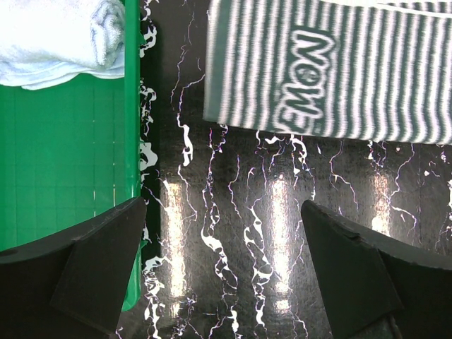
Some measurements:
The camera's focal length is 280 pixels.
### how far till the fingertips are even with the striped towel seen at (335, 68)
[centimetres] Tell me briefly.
Looks like 24.2 cm.

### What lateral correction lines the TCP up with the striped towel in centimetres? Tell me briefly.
13.7 cm to the right.

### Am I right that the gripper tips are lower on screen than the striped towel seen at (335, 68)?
Yes.

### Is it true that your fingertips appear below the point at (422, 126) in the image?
Yes.

